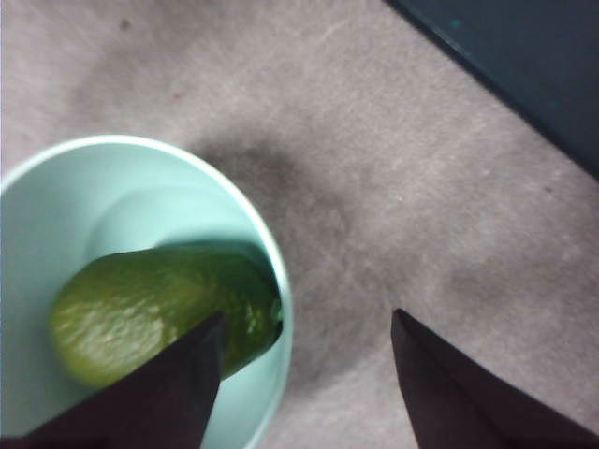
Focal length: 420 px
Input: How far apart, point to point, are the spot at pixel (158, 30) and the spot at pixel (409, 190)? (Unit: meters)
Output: Approx. 0.134 m
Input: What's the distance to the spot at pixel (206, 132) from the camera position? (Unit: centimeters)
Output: Approx. 18.8 cm
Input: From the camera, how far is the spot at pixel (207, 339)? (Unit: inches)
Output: Approx. 4.1 in
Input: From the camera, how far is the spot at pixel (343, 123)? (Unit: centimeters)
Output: Approx. 17.9 cm
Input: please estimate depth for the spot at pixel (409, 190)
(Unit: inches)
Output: Approx. 6.8 in
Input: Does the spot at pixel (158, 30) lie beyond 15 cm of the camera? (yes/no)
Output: Yes
